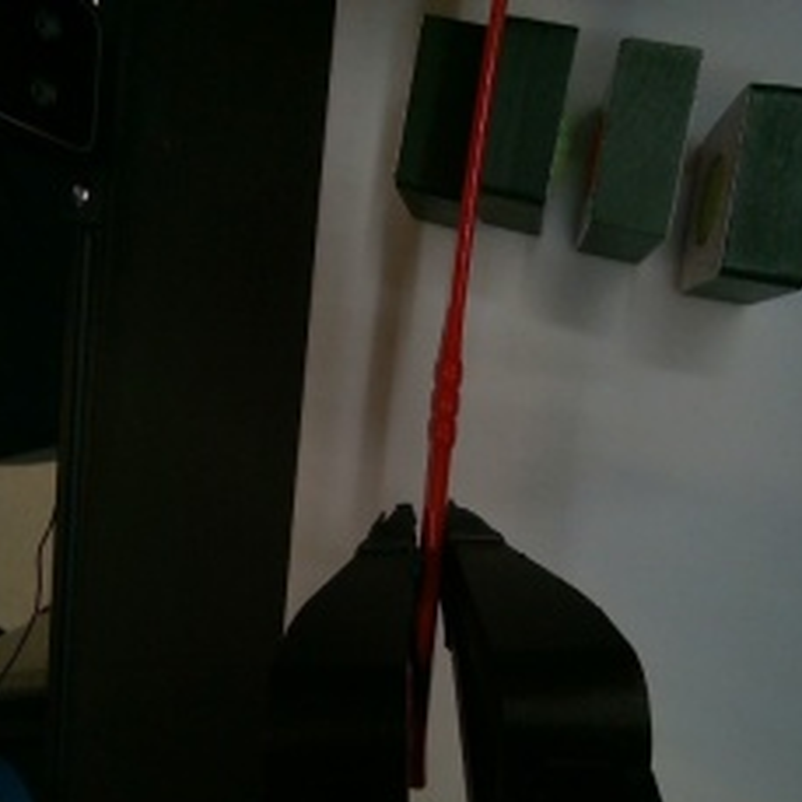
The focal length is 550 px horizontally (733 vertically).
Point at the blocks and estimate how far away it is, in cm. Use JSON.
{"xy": [649, 194], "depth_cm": 13.7}
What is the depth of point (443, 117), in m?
0.15
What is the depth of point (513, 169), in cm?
14.3
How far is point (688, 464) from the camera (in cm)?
17.7
